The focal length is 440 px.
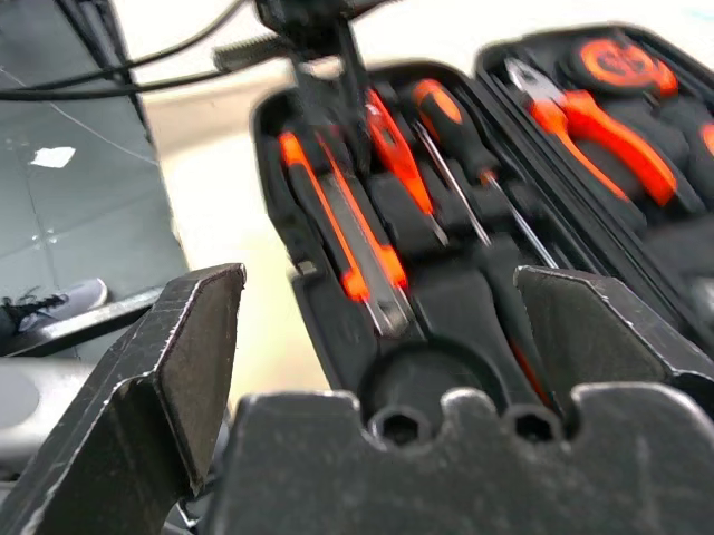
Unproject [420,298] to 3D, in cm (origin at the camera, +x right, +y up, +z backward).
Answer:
(2.9, -1.4, -19.7)

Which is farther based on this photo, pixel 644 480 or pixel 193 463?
pixel 193 463

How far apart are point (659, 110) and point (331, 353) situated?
0.244 metres

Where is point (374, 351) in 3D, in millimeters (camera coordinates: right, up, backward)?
(8, -35, -183)

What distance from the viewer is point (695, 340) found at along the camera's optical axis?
181mm

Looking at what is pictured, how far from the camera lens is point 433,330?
7.37 inches

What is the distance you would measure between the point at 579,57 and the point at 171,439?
0.328 meters

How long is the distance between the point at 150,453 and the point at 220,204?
0.206 meters

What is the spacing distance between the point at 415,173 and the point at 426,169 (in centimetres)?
1.1

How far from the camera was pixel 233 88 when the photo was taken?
31.5 centimetres

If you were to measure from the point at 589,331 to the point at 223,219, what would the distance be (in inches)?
8.14

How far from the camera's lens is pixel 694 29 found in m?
0.337

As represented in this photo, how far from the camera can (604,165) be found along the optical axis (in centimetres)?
24.5

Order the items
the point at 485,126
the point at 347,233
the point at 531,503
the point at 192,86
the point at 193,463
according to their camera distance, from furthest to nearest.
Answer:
the point at 192,86 > the point at 485,126 > the point at 347,233 > the point at 193,463 > the point at 531,503

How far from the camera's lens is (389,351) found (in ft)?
0.606

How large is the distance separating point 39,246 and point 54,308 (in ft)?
0.833

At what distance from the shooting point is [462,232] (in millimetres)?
221

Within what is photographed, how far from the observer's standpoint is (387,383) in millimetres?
178

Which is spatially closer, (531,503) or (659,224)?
(531,503)

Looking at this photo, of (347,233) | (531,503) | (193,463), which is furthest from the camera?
(347,233)

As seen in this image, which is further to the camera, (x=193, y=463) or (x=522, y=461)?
(x=193, y=463)

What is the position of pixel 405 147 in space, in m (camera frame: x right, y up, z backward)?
(0.029, 0.066, -0.248)

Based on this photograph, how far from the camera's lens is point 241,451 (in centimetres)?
4.7
